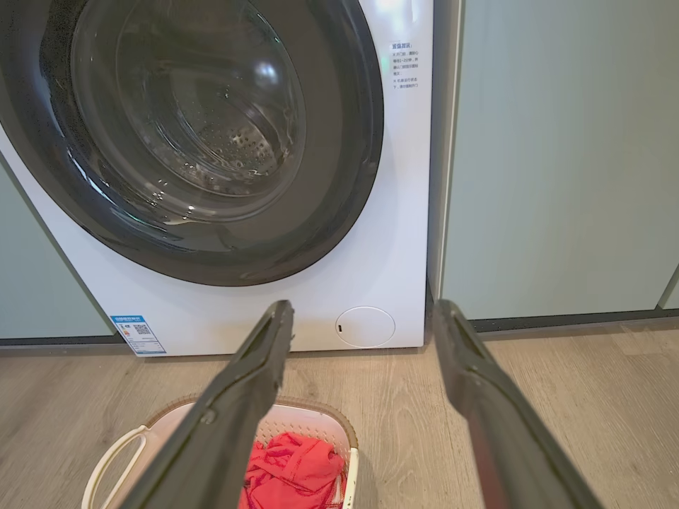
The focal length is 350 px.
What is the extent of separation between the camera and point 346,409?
62.0 centimetres

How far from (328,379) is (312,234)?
322mm

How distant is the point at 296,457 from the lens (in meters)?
0.46

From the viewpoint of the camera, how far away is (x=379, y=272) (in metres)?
0.58

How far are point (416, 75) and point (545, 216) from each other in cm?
29.8

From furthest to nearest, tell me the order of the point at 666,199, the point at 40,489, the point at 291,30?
the point at 40,489 → the point at 666,199 → the point at 291,30

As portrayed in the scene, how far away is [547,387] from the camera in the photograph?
605 mm

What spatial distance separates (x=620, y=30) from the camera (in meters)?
0.39

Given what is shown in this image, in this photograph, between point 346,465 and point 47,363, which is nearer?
point 346,465

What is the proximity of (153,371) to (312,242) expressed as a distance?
0.50 metres

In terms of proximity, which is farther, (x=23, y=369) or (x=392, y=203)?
(x=23, y=369)

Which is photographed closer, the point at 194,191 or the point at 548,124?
the point at 548,124

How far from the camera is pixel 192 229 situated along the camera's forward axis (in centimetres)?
53.8

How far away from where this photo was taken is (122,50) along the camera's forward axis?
441mm

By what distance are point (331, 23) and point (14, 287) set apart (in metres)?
0.74

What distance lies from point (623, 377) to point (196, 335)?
804mm

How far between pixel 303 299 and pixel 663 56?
616mm

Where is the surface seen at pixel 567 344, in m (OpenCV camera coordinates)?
(0.458, 0.182, 0.674)

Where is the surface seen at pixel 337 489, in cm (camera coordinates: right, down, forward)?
(-0.3, 31.0, 46.0)

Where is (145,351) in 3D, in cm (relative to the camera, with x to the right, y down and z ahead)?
(-40.0, 20.0, 73.8)

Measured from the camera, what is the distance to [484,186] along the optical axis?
19.75 inches

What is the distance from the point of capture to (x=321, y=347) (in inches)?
27.51

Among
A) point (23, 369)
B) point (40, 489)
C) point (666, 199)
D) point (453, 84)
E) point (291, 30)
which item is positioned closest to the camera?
point (291, 30)
